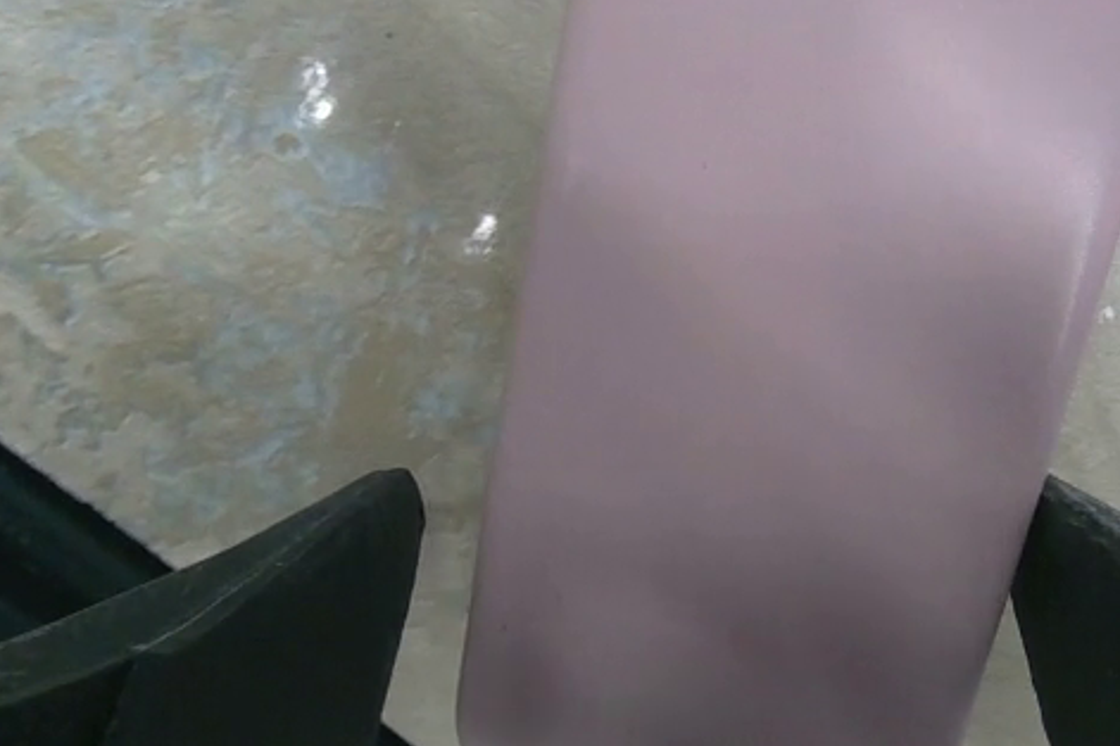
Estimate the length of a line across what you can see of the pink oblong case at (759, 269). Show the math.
True span ≈ 6.6 cm
Endpoints: (537, 216), (1083, 348)
Apparent span = sqrt((1083 - 537)^2 + (348 - 216)^2) = 562 px
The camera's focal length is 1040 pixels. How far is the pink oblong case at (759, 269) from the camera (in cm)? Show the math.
Distance = focal length * true span / apparent span = 1040 * 6.6 / 562 = 12.2 cm
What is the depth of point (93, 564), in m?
0.168
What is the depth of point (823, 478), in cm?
12.6
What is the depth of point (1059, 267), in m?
0.119
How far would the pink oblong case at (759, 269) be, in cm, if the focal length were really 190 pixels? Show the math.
Distance = focal length * true span / apparent span = 190 * 6.6 / 562 = 2.2 cm
